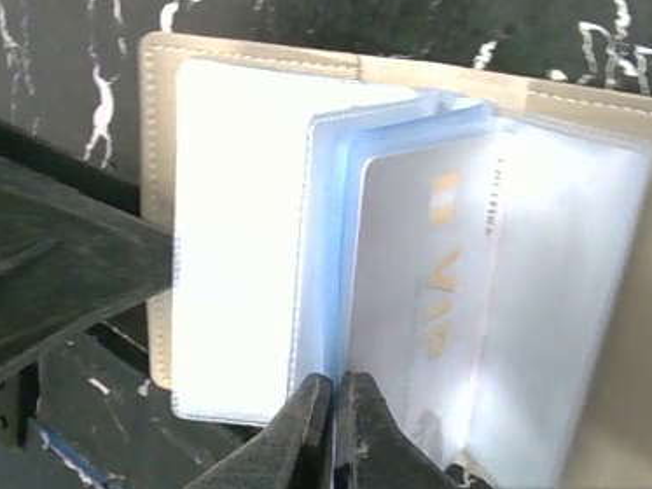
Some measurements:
Prompt: How far into the scene is the spot at (177, 18), counting from the camera, in inches? No need to be exact. Number only.
Response: 9

Prompt: How distant is the spot at (366, 65) from the spot at (131, 479), in inches? No need to be exact. Number only.
Response: 8

Prompt: I'm wondering how far the spot at (436, 35) is from the spot at (86, 467). Report lengths in inches. No need to be exact. Number only.
Response: 9

